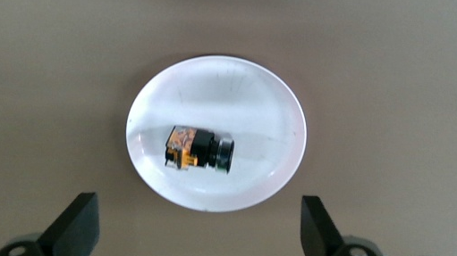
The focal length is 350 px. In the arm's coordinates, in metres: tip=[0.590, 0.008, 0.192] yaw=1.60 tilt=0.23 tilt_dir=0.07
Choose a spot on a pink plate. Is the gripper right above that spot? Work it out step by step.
Pink plate: pixel (232, 90)
Where the gripper would land: (210, 72)
Gap right in the picture ~ 0.022 m
Gap up in the picture ~ -0.021 m
Picture right, in the arm's axes = (cos(yaw), sin(yaw)) = (cos(1.60), sin(1.60)) = (-0.029, 1.000)
Picture up, in the arm's axes = (-sin(yaw), cos(yaw)) = (-1.000, -0.029)
Move = gap right * picture right + gap up * picture up = 0.022 * (-0.029, 1.000) + (-0.021) * (-1.000, -0.029) = (0.020, 0.023) m
New position = tip + move = (0.590, 0.008) + (0.020, 0.023) = (0.610, 0.031) m
Distance to move = sqrt(0.020**2 + 0.023**2) = 0.030 m
Lined up (within 0.02 m)? 0.030 >= 0.02, so no
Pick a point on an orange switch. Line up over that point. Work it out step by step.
Orange switch: pixel (198, 148)
Where the gripper would land: (210, 72)
Gap right in the picture ~ -0.013 m
Gap up in the picture ~ -0.069 m
Picture right, in the arm's axes = (cos(yaw), sin(yaw)) = (cos(1.60), sin(1.60)) = (-0.029, 1.000)
Picture up, in the arm's axes = (-sin(yaw), cos(yaw)) = (-1.000, -0.029)
Move = gap right * picture right + gap up * picture up = -0.013 * (-0.029, 1.000) + (-0.069) * (-1.000, -0.029) = (0.069, -0.011) m
New position = tip + move = (0.590, 0.008) + (0.069, -0.011) = (0.659, -0.003) m
Distance to move = sqrt(0.069**2 + (-0.011)**2) = 0.070 m
Lined up before the move (within 0.02 m)? 0.070 >= 0.02, so no
